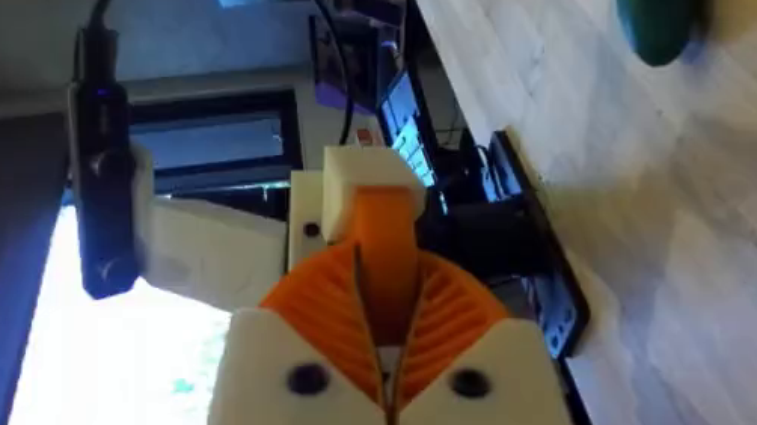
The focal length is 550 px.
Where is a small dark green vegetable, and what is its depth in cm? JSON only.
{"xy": [662, 12], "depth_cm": 23.4}
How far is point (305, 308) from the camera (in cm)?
15.8
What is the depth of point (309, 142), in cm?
380.9
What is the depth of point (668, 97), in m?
0.267
